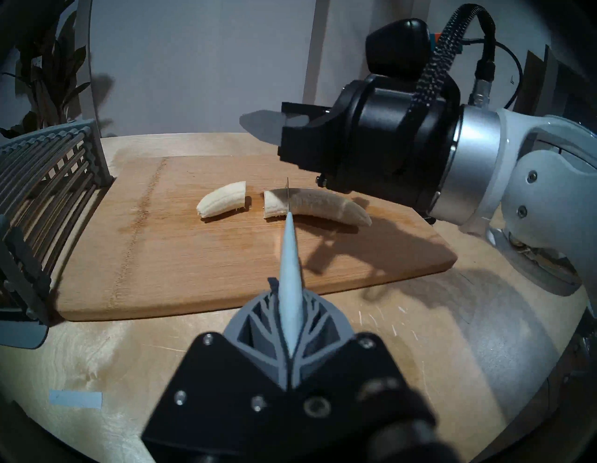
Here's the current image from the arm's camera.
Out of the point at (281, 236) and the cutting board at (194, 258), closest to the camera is the cutting board at (194, 258).
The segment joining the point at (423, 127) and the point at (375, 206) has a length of 17.2cm.
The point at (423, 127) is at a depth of 11.6cm.
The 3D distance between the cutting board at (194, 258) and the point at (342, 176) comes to 13.3cm.
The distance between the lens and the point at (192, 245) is 19.3cm.
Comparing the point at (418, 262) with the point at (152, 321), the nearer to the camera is the point at (152, 321).
